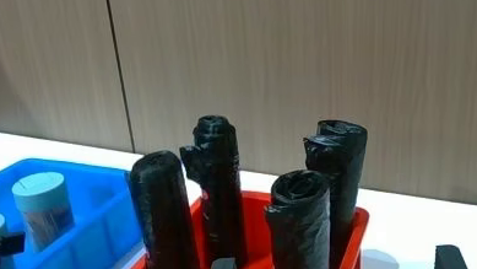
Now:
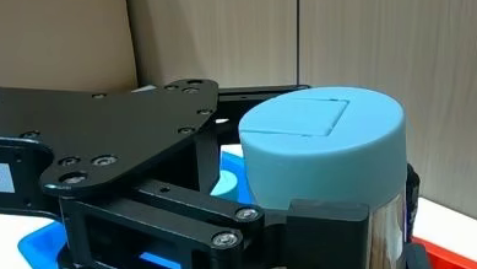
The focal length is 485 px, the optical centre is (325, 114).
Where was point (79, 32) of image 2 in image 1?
out of view
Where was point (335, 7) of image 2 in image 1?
[148, 9]
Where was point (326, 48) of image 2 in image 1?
[146, 50]
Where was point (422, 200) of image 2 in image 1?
[261, 177]
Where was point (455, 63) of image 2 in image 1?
[264, 41]
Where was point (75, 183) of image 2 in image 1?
out of view
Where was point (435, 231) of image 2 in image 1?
hidden
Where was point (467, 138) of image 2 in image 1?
[287, 108]
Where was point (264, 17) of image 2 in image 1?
[78, 31]
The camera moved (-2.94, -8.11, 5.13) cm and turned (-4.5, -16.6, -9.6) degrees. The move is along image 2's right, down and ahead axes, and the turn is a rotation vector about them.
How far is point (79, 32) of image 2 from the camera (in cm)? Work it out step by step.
Same point in image 1: out of view, so can't triangulate
Depth ≈ 84.5 cm
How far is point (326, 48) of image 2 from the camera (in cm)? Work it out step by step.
Same point in image 1: (146, 50)
Lens distortion: small
With the camera's turn undone = (146, 50) rotated by (4.5, 16.6, 9.6) degrees = (307, -1)
Parallax in y = -1 - 48 = -49 px
Pixels from centre = -1 - 114 = -115 px
Depth = (focal length × move down - pixels from centre × move ahead) / parallax = (485 × (-8.11) - (-115) × 5.13) / (-49) = (-3933.35 - (-589.95)) / (-49) = -3343.4 / (-49) = 68.2 cm
